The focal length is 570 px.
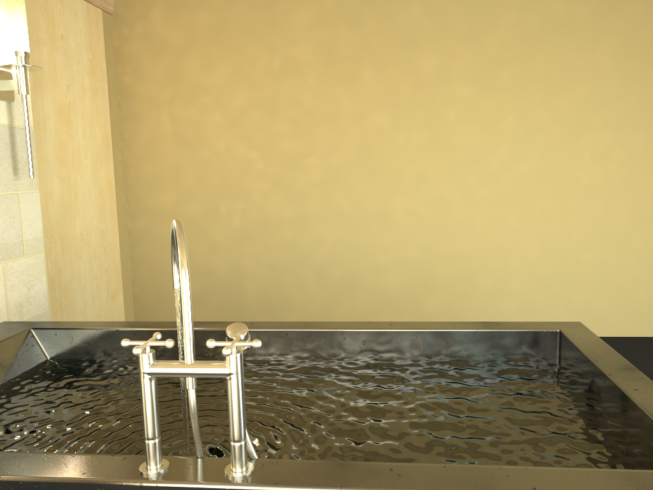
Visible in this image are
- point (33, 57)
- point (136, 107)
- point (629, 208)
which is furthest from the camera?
point (136, 107)

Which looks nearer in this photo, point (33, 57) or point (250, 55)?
point (33, 57)

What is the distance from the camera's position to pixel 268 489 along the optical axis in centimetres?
99

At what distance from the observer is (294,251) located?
438 centimetres

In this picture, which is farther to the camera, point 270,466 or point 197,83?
point 197,83

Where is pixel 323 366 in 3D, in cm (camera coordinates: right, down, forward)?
(-1, 44, 190)

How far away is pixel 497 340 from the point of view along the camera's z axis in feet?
6.19

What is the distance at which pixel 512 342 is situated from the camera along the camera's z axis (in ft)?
6.17

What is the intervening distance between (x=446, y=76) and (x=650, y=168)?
5.21 feet

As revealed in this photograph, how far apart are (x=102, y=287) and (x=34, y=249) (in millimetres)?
1326

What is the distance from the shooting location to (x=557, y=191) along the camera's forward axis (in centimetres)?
410

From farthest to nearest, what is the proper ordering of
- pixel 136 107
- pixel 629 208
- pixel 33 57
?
pixel 136 107 > pixel 629 208 > pixel 33 57

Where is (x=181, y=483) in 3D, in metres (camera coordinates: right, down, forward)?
(-0.26, 0.44, 1.01)

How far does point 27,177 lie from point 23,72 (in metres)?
0.50

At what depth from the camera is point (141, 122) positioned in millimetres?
4389

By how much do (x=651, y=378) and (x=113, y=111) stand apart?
13.4 ft

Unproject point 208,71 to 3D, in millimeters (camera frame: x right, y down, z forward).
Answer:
(-891, -1251, 4284)

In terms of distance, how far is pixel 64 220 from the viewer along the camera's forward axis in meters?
3.62

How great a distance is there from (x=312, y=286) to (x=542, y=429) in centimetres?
305

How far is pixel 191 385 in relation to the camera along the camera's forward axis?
1.02 metres

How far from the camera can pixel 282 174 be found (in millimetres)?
4313

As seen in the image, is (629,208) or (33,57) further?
(629,208)

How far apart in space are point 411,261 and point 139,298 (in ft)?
7.20
